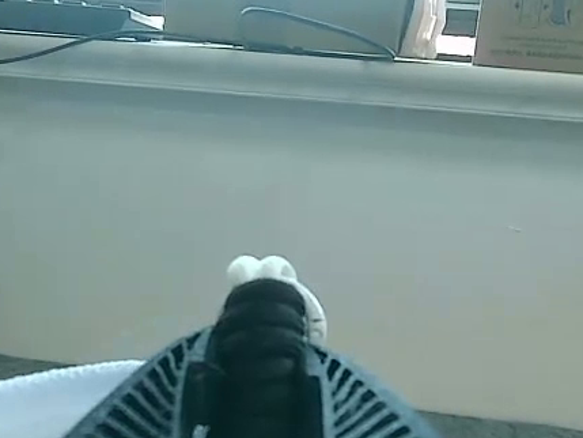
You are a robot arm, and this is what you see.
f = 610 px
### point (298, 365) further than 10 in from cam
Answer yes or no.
No

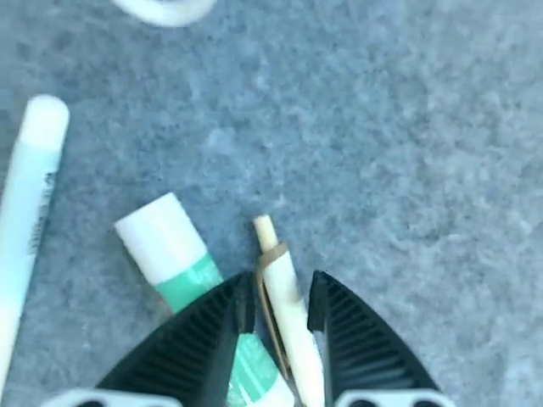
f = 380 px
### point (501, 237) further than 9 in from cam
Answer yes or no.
No

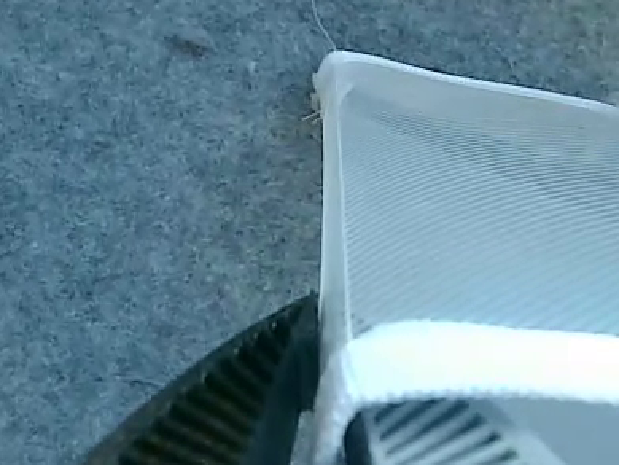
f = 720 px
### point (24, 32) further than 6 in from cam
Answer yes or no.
Yes

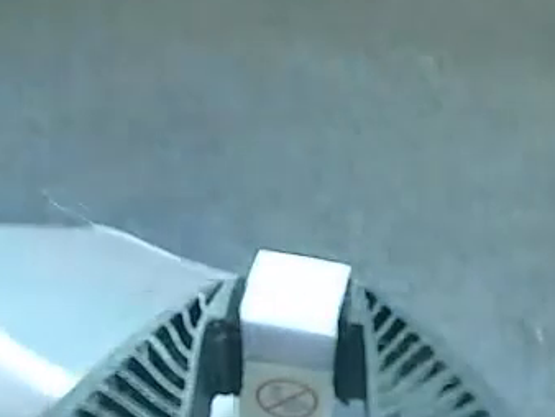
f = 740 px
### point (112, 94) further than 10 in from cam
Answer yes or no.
Yes

